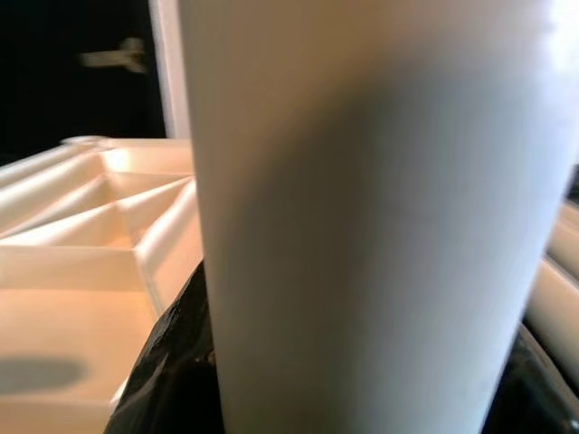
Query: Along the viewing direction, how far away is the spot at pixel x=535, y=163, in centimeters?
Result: ~4.7 centimeters
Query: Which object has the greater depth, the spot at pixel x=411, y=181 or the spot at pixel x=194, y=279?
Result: The spot at pixel x=194, y=279
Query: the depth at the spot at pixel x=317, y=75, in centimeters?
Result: ~4.2 centimeters
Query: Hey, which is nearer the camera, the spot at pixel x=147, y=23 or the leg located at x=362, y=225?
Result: The leg located at x=362, y=225
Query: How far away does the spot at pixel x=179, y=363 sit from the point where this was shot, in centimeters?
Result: ~5.8 centimeters
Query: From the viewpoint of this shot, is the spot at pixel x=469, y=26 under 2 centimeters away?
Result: No
